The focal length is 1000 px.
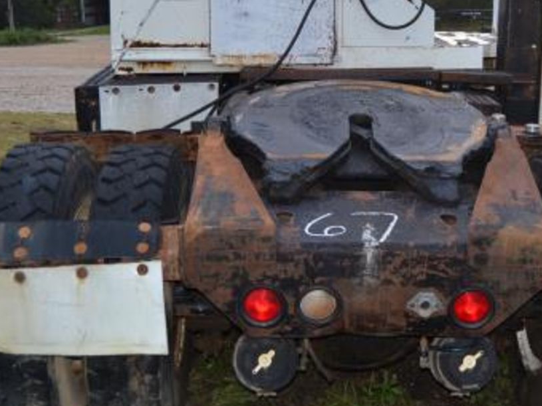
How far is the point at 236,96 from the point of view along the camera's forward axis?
491cm

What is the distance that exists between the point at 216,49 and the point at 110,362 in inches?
104

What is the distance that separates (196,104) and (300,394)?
1.93 metres

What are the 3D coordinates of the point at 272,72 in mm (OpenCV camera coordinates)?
(11, -717, 5516)

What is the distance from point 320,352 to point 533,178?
1.13 m

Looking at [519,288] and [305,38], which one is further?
[305,38]

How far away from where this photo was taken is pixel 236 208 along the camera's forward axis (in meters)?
3.36

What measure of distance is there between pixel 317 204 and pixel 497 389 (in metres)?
1.60

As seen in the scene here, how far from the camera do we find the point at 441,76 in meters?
5.61

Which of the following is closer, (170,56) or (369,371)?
(369,371)

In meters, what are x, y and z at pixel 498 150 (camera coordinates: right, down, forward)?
(0.85, -0.19, 3.68)

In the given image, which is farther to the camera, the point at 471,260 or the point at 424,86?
the point at 424,86

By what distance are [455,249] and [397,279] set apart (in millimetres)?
210

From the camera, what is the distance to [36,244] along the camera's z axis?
334cm

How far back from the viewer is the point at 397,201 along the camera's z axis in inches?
136

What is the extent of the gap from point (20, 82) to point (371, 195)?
21.4 metres

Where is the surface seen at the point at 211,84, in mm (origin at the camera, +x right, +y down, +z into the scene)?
(-336, -677, 5762)

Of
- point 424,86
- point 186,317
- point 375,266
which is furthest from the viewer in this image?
point 424,86

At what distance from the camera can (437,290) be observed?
10.7ft

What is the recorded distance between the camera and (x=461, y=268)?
3238mm

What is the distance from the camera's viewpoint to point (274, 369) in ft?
11.5

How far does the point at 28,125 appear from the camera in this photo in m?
14.6

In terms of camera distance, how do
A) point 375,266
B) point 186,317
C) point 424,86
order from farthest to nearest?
1. point 424,86
2. point 186,317
3. point 375,266
